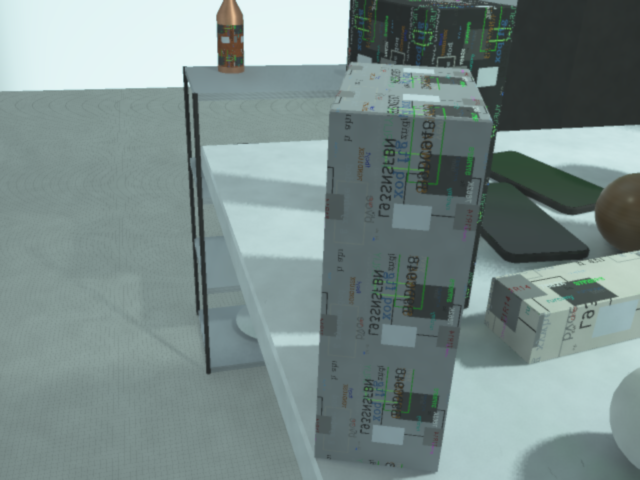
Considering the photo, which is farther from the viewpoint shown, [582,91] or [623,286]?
[582,91]

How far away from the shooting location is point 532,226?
55.7cm

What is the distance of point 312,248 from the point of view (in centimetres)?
52.2

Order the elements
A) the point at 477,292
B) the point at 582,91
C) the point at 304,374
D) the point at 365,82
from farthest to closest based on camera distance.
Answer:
the point at 582,91 > the point at 477,292 > the point at 304,374 > the point at 365,82

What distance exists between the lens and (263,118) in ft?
13.097

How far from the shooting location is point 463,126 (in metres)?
0.236

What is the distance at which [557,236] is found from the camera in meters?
0.541

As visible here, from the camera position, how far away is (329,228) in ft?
0.855

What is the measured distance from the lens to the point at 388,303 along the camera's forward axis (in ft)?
0.894

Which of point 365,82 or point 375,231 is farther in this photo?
point 365,82

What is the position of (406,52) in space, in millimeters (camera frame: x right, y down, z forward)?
(47, -103, 351)

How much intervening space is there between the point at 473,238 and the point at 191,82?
1.327 meters

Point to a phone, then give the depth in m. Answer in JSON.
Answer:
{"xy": [545, 183], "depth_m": 0.655}

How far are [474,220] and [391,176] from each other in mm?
37

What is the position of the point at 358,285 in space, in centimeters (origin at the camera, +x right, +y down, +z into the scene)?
(1.6, 1.9, 27.0)

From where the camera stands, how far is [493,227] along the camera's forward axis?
55.2 centimetres

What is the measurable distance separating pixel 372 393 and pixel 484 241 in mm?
286

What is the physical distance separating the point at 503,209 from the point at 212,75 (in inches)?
44.14
